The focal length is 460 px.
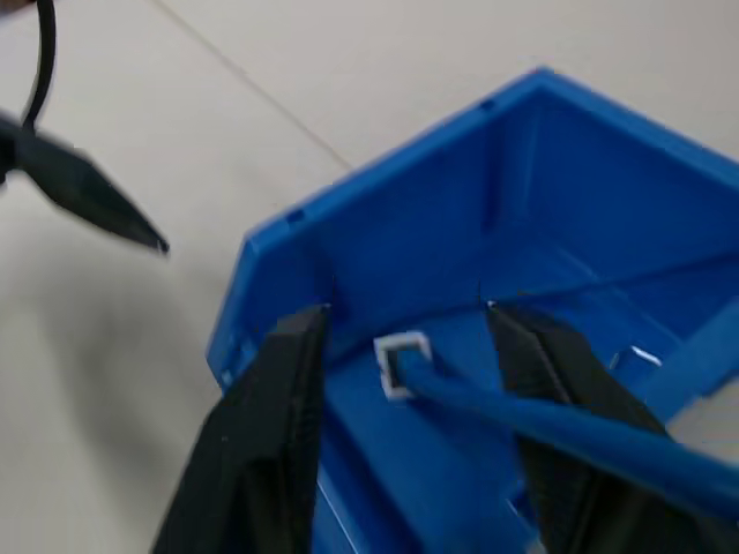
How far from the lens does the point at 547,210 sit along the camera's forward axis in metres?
0.223

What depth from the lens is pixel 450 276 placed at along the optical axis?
0.225m

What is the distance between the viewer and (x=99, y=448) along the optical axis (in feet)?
0.700

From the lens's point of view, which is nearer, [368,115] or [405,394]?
[405,394]

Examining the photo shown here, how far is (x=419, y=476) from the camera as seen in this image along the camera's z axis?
0.597 feet

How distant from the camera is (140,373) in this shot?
230 millimetres

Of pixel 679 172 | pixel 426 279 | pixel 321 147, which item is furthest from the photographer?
pixel 321 147

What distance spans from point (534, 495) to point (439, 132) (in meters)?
0.140

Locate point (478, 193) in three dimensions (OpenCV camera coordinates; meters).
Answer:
(0.053, -0.039, 0.210)

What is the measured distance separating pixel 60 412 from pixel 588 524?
0.246 m

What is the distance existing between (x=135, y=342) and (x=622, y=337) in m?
0.238

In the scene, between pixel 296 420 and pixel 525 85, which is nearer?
pixel 296 420

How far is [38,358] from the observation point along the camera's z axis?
0.244 meters

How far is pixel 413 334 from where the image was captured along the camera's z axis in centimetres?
20.2

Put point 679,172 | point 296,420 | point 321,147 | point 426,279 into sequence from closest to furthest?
1. point 296,420
2. point 679,172
3. point 426,279
4. point 321,147

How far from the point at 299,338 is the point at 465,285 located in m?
0.157

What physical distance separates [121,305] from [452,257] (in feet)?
0.606

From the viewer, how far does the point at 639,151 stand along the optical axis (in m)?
0.164

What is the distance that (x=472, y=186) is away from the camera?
0.670ft

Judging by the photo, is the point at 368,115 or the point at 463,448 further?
the point at 368,115

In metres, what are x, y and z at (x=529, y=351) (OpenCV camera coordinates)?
(0.028, 0.013, 0.076)

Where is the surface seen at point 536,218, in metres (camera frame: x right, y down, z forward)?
(0.088, -0.030, 0.232)

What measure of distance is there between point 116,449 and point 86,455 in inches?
0.62
